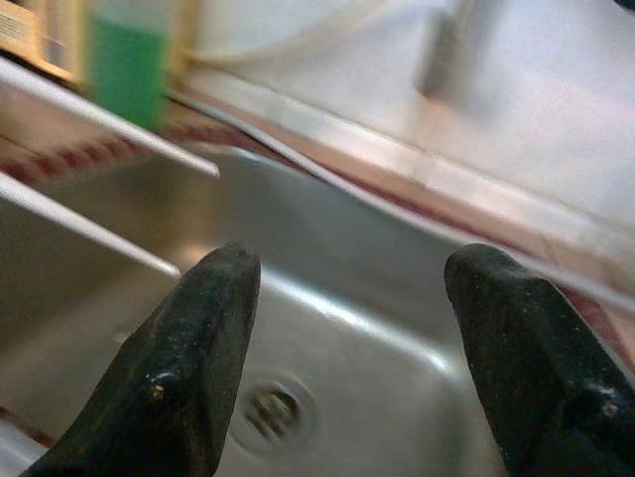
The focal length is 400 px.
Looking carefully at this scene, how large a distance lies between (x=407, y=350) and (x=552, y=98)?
0.293 metres

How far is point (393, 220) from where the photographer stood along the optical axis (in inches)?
15.22

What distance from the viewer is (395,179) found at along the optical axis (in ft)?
1.453

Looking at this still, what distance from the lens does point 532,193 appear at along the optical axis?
42.2cm

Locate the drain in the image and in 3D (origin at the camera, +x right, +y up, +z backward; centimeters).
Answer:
(268, 412), at (-4.2, -15.6, -34.5)

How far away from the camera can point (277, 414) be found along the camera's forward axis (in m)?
0.346

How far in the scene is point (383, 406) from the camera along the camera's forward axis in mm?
378

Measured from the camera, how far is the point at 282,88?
0.465m

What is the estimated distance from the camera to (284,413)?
0.349 metres

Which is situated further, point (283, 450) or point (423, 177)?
point (423, 177)

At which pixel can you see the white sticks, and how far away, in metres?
[100, 114], 0.122 metres

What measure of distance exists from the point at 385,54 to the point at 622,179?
0.886 feet

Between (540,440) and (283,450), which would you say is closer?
(540,440)

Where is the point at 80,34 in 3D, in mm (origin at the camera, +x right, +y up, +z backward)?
(-193, 163, -322)

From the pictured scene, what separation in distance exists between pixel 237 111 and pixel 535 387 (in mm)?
466

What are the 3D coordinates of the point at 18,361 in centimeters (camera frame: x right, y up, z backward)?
(-22.2, -9.4, -29.4)

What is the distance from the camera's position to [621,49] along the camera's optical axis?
355 millimetres

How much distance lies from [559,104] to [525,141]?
4.4cm

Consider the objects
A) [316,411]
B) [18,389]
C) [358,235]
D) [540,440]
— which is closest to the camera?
[540,440]
